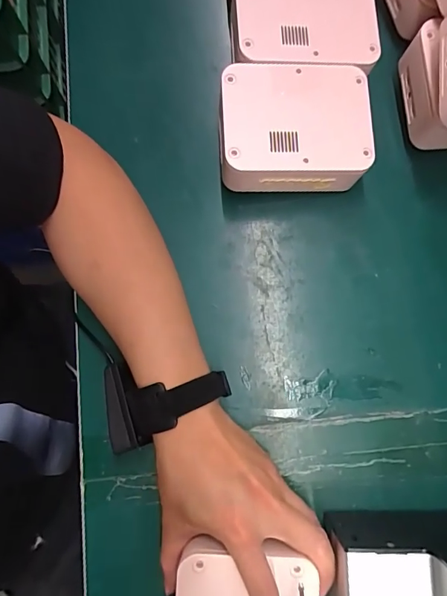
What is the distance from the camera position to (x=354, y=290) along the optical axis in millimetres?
385

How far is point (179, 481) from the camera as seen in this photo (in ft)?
0.974

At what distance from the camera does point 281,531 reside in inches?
11.45

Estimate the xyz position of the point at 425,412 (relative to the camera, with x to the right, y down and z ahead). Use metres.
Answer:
(0.173, 0.098, 0.360)

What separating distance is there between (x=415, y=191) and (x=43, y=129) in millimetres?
326

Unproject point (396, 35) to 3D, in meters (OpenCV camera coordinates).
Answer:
(0.168, -0.255, 0.410)

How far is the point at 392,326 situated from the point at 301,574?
8.28 inches

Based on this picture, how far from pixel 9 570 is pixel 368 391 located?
421mm

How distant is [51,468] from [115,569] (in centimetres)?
11.7

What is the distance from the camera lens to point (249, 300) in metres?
0.386

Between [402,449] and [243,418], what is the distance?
0.449 ft

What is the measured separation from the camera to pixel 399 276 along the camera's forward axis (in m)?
0.383

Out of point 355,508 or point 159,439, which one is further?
point 355,508

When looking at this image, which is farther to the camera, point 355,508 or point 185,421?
point 355,508

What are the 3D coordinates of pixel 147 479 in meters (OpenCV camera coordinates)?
(-0.065, 0.154, 0.361)

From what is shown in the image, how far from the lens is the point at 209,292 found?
395 millimetres

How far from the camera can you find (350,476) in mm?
355

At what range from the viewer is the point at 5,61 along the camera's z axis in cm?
45.5

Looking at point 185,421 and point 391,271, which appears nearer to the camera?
point 185,421

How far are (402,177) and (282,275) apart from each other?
150 millimetres

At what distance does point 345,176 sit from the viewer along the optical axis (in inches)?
14.28
